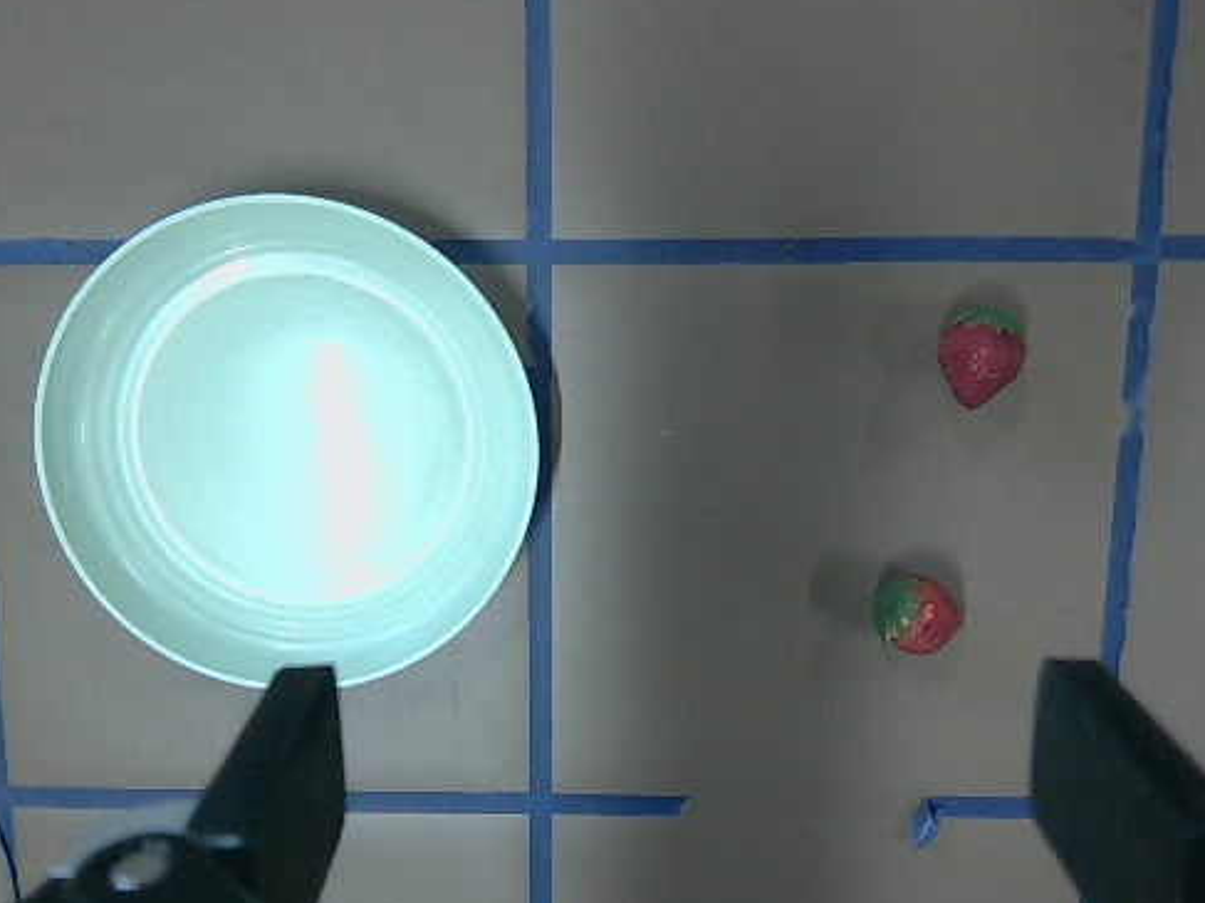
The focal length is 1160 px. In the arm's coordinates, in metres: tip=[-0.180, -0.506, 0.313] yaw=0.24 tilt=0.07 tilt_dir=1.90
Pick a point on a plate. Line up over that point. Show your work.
Plate: at (288, 429)
Where the gripper would land: (653, 406)
Error right in the picture ≈ -0.148 m
Error up in the picture ≈ -0.006 m
Picture right, in the arm's axes = (cos(yaw), sin(yaw)) = (cos(0.24), sin(0.24)) = (0.971, 0.238)
Picture up, in the arm's axes = (-sin(yaw), cos(yaw)) = (-0.238, 0.971)
Move = error right * picture right + error up * picture up = -0.148 * (0.971, 0.238) + (-0.006) * (-0.238, 0.971) = (-0.142, -0.041) m
Goal = tip + move = (-0.180, -0.506) + (-0.142, -0.041) = (-0.322, -0.547) m
Length of the move = sqrt((-0.142)^2 + (-0.041)^2) = 0.148 m
Lined up to begin with (within 0.02 m)? 0.148 >= 0.02, so no
